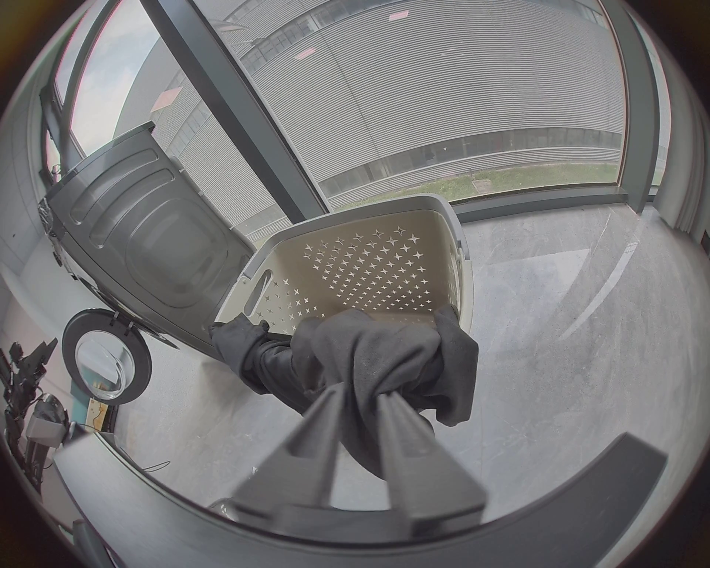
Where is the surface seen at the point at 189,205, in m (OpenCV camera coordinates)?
(-0.489, -0.227, 0.429)

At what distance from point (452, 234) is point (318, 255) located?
29.1 cm

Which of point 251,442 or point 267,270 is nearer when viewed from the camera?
point 267,270

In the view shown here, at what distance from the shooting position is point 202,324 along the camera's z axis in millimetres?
436

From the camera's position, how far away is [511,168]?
51.3cm

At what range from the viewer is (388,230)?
1.053ft

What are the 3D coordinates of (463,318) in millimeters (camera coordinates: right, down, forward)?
(79, 26, 129)

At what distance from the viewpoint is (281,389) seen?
22.4 cm

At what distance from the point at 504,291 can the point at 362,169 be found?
613mm

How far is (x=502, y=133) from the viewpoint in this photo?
0.433 meters

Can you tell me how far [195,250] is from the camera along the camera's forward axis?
0.443m

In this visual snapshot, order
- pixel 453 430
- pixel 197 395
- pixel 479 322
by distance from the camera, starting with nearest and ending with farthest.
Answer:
pixel 453 430 → pixel 479 322 → pixel 197 395

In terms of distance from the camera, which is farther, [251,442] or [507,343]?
[251,442]

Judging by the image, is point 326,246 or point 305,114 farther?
point 305,114

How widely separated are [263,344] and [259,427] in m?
0.495

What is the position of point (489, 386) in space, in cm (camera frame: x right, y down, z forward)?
(29.2, 22.7, 33.8)

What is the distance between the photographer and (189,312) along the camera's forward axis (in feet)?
1.337

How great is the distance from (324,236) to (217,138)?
69.7 centimetres

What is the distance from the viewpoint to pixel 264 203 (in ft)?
2.574

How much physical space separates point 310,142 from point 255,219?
473 millimetres

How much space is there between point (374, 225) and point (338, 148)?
46.7 centimetres

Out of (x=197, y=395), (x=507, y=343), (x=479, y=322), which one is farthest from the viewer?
(x=197, y=395)

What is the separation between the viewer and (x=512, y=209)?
56.8 centimetres
